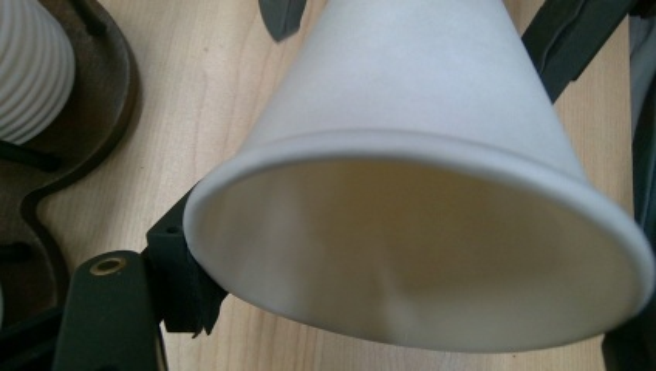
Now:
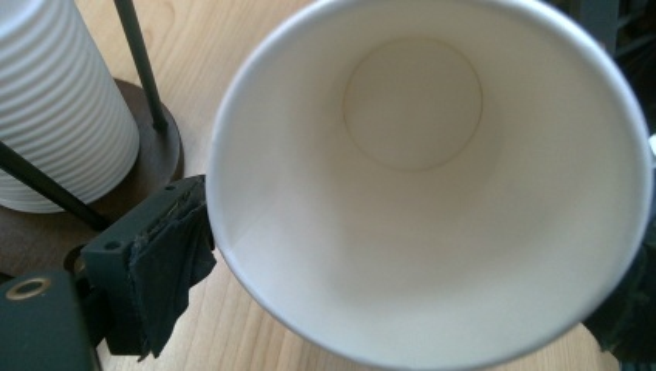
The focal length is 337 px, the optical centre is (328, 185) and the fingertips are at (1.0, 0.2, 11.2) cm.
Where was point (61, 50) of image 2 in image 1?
out of view
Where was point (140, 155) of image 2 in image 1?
[78, 73]
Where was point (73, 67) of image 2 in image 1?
out of view
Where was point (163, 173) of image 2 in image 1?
[114, 93]
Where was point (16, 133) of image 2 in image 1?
out of view
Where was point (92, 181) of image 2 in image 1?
[20, 114]
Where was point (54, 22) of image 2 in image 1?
out of view
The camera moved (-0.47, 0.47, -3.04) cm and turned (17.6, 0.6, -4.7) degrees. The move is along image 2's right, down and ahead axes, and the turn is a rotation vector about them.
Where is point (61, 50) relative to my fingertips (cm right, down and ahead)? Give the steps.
Match in image 1: out of view, so can't triangulate
Estimated depth: about 11.5 cm
Right of the camera = (x - centre x) * depth / focal length = (61 - 328) * 11.5 / 337 = -9.1 cm
Down from the camera = (y - centre y) * depth / focal length = (50 - 185) * 11.5 / 337 = -4.6 cm
Offset = (right, down, depth) - fingertips = (-9.1, -4.6, 11.5) - (1.0, 0.2, 11.2) = (-10.1, -4.8, 0.3) cm
Between the fingers? no
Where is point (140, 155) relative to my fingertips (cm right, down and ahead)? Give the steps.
Match in image 1: (78, 73)
Lens distortion: small
Without the rotation = (78, 73) rotated by (-17.6, -0.6, 4.7) degrees = (93, 161)
Shift in x = 93 - 140 = -47 px
Pixels from centre = 93 - 328 = -235 px
Depth = (focal length * move right - pixels from centre * move ahead) / shift = (337 * (-0.47) - (-235) * (-3.04)) / (-47) = (-158.39 - 714.4) / (-47) = -872.79 / (-47) = 18.6 cm
Right of the camera = (x - centre x) * depth / focal length = (140 - 328) * 18.6 / 337 = -10.4 cm
Down from the camera = (y - centre y) * depth / focal length = (155 - 185) * 18.6 / 337 = -1.7 cm
Offset = (right, down, depth) - fingertips = (-10.4, -1.7, 18.6) - (1.0, 0.2, 11.2) = (-11.4, -1.9, 7.4) cm
Between the fingers? no
